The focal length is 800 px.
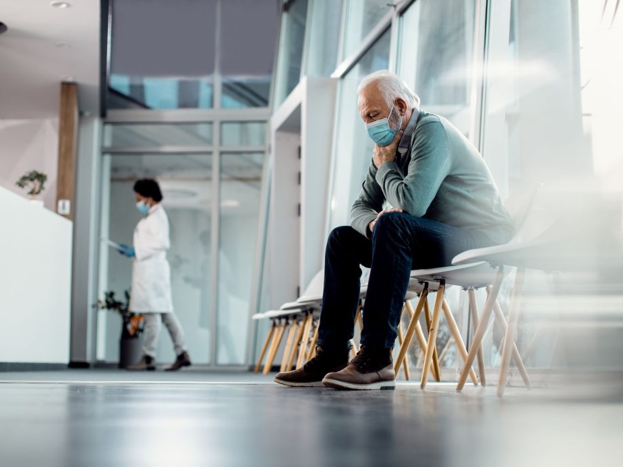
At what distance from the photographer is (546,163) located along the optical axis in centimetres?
330

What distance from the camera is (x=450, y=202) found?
2469 mm

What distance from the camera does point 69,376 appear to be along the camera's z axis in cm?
443

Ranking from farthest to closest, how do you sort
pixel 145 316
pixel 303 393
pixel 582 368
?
pixel 145 316 → pixel 303 393 → pixel 582 368

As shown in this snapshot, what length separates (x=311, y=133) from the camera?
656 cm

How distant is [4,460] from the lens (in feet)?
2.43

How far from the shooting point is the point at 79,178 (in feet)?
27.9

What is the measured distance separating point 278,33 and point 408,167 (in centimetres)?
700

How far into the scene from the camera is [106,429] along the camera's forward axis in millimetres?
1035

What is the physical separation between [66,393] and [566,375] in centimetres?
146

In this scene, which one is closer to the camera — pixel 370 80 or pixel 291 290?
pixel 370 80

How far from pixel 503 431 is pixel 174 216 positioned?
8.20 metres

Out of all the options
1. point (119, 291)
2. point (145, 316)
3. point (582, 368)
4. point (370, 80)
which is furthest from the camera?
point (119, 291)

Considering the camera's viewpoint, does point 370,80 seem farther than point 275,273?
No

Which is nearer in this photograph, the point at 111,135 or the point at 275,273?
the point at 275,273

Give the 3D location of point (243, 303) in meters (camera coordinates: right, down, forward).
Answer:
(-0.77, 0.79, 8.92)

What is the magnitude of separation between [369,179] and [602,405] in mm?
1376

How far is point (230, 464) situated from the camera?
2.40 feet

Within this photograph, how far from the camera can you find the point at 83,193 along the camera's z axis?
8483mm

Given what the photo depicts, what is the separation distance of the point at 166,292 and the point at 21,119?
293 centimetres

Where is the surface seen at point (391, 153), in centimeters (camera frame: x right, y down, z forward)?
(26, -26, 258)

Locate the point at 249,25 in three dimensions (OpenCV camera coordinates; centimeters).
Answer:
(-73, -243, 930)

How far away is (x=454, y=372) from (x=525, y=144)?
4.09 ft
